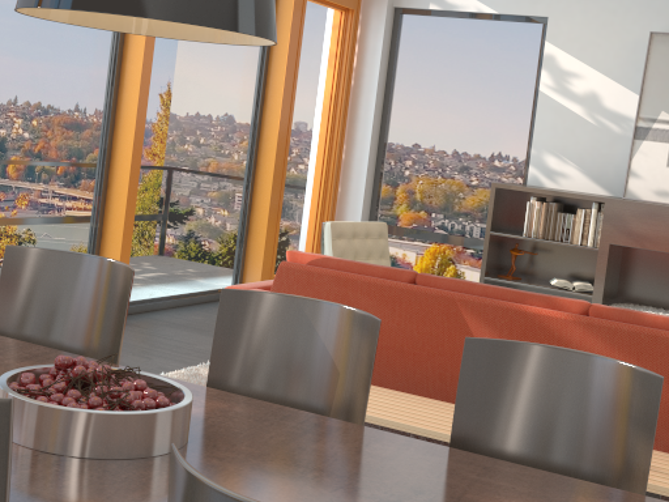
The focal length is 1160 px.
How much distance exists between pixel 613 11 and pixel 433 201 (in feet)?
7.30

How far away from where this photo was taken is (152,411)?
2.43m

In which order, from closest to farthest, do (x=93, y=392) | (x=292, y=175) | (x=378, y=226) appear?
(x=93, y=392) < (x=378, y=226) < (x=292, y=175)

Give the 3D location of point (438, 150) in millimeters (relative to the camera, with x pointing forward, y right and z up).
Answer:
(10187, 911, 881)

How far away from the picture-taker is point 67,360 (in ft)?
8.45

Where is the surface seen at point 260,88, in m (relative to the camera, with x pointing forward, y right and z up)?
(9.13, -0.59, 1.29)

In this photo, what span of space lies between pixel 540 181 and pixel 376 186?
1499 millimetres

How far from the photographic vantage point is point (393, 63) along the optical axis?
10296mm

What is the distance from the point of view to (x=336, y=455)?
2629 mm

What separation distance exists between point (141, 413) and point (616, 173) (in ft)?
25.0

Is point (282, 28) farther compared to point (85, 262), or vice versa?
point (282, 28)

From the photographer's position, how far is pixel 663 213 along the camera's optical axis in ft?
28.4

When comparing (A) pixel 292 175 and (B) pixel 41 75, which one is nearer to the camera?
(B) pixel 41 75

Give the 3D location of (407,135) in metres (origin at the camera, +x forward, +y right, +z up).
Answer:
(10.30, 0.64, 1.03)

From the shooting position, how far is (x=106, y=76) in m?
7.34

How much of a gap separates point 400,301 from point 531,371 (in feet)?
7.20

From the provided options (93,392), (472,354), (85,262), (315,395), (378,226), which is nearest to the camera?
(93,392)

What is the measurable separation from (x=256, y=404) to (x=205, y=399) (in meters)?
0.13

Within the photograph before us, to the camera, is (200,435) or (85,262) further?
(85,262)

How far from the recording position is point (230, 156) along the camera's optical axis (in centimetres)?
892

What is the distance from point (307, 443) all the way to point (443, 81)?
7.76 metres

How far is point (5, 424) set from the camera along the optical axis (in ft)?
5.83

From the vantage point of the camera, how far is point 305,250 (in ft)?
33.3
